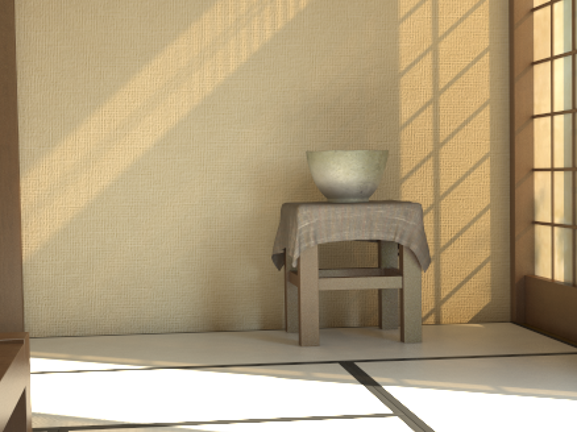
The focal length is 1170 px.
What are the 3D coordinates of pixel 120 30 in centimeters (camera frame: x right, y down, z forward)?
(-77, -85, 537)

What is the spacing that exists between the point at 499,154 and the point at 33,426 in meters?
2.99

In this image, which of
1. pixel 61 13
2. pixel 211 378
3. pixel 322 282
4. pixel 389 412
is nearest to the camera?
pixel 389 412

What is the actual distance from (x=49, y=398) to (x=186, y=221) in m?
1.75

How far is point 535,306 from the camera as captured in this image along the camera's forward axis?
544cm

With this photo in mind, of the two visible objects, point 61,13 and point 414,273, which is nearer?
point 414,273

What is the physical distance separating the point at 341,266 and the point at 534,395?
1910mm

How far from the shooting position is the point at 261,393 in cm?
385

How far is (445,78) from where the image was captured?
558cm

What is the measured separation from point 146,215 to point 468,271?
156cm

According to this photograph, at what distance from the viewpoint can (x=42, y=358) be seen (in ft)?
15.2

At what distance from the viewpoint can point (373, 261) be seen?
18.3 ft

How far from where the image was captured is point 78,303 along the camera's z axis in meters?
5.38

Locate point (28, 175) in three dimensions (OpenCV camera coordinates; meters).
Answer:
(-1.19, -0.18, 5.33)

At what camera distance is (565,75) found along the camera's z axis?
515 centimetres

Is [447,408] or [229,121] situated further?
[229,121]

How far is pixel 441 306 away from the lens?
5.62 meters

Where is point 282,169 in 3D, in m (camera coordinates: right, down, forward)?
(-0.03, -0.22, 5.49)

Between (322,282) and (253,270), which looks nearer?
(322,282)

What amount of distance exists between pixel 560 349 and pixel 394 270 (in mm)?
855

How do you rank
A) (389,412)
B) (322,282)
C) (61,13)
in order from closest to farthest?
(389,412)
(322,282)
(61,13)

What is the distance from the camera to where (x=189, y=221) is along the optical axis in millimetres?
5437

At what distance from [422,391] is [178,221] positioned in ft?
6.38
